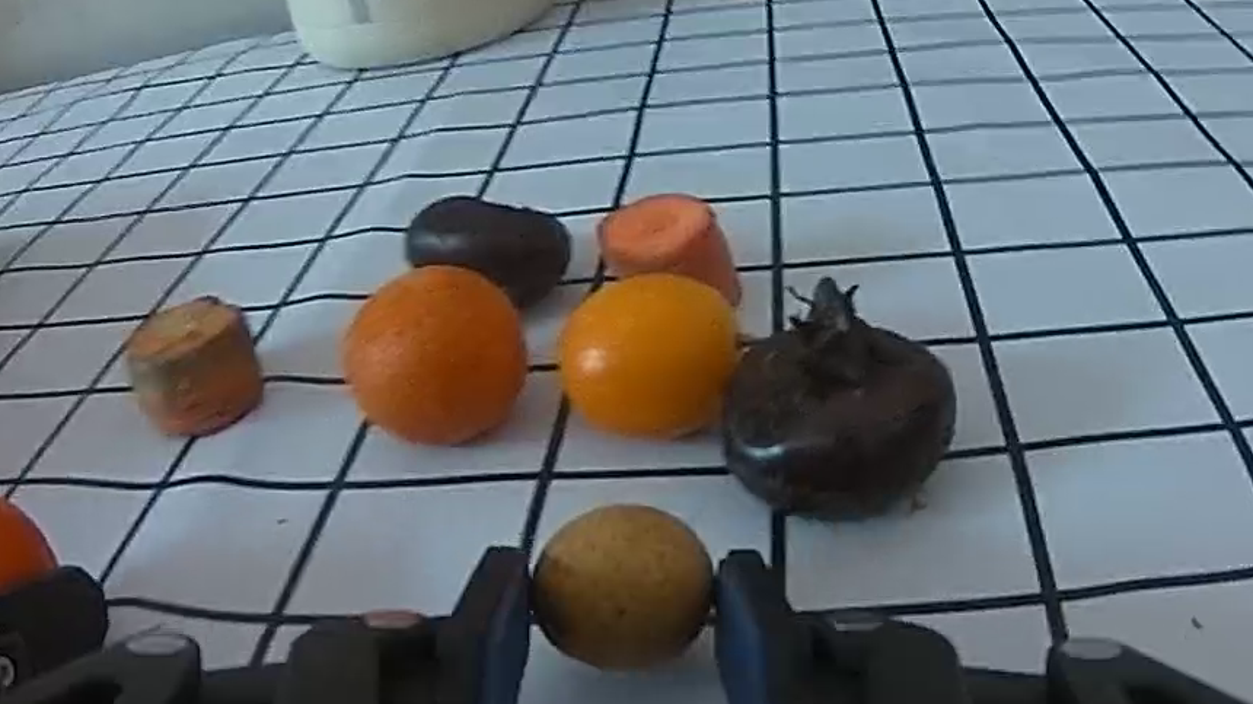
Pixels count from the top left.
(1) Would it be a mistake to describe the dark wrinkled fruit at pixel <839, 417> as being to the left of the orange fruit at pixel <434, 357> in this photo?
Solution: yes
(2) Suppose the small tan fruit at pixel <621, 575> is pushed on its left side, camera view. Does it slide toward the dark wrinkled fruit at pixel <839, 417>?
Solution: yes
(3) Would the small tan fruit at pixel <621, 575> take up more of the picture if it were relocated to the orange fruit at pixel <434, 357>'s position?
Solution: no
